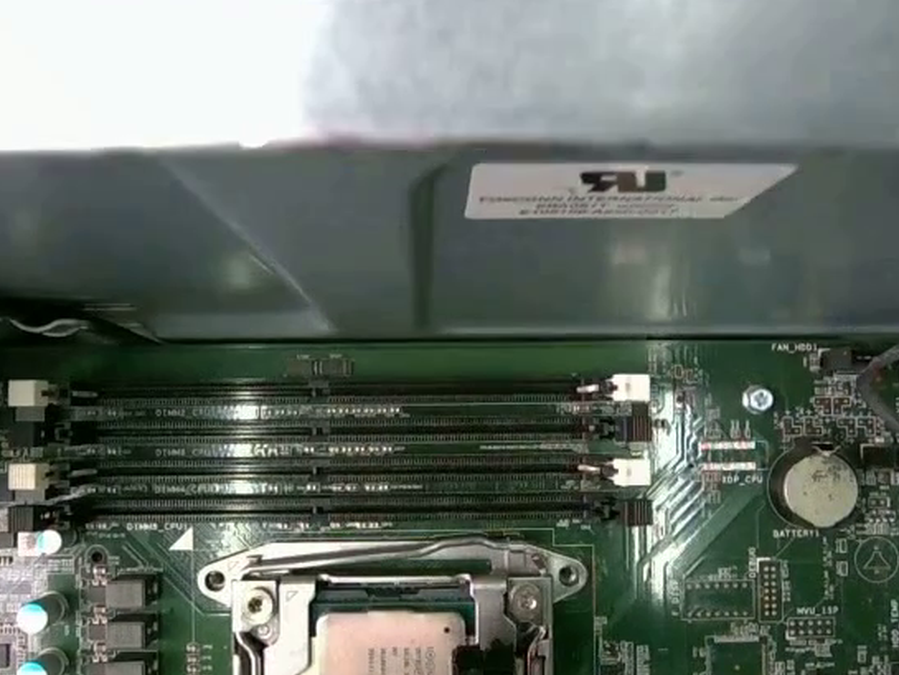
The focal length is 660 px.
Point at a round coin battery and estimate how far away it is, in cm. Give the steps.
Position in the image: (815, 487)
Opposite edges: (795, 463), (848, 516)
Apparent size = √((848 − 795)² + (516 − 463)²) = 75 px
True size ≈ 2.0 cm
Distance = focal length × true size ÷ apparent size = 660 × 2.0 ÷ 75 = 17.6 cm
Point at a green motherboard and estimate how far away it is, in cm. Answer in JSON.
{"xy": [731, 621], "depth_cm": 17.5}
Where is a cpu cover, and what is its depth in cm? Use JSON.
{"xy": [292, 639], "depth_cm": 16.7}
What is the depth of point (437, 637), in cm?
16.6
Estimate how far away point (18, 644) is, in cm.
17.2
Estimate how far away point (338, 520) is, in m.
0.173
